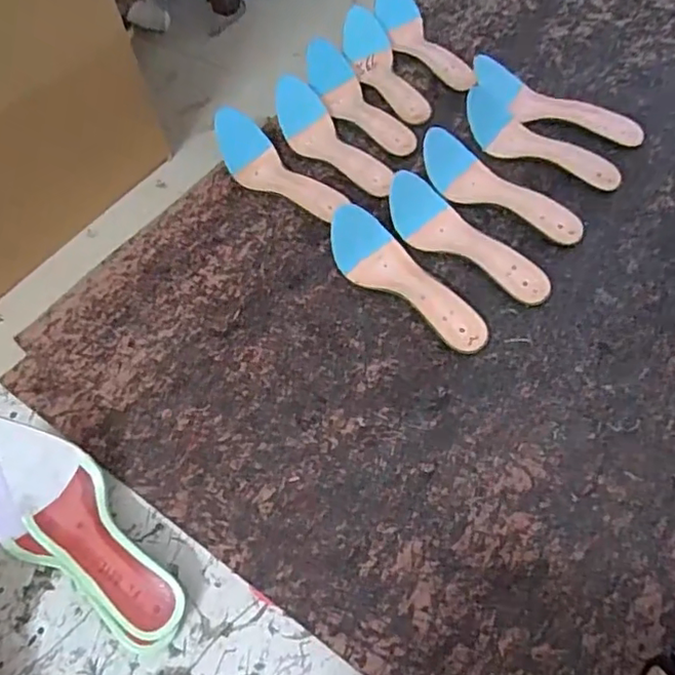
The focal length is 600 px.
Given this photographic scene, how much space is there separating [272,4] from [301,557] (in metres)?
0.957

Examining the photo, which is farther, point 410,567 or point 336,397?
point 336,397

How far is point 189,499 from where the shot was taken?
57.4 cm

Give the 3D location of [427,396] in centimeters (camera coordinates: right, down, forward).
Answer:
(9.3, 6.1, 61.8)

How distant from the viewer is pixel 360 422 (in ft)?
1.986

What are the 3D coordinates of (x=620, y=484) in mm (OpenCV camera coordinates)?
(262, 137, 554)

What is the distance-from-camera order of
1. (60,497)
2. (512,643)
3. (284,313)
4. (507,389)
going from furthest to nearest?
(284,313) → (507,389) → (60,497) → (512,643)

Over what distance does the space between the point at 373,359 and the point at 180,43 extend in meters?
0.747

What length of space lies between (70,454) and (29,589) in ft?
0.401

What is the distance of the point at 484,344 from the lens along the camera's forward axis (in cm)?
63.8

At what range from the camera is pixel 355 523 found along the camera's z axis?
1.799 ft

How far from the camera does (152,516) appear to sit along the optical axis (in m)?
0.566

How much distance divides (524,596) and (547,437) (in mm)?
151

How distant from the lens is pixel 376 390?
626 mm

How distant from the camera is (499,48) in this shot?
37.82 inches

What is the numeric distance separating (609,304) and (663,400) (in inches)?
4.85

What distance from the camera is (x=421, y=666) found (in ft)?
1.584

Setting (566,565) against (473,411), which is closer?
(566,565)

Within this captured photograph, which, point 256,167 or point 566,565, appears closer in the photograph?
point 566,565

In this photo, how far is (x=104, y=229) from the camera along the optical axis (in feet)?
2.620

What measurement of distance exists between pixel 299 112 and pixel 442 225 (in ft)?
0.888

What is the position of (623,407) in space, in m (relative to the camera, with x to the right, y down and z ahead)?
(0.285, 0.070, 0.595)

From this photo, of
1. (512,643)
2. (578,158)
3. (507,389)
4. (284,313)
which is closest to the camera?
(512,643)
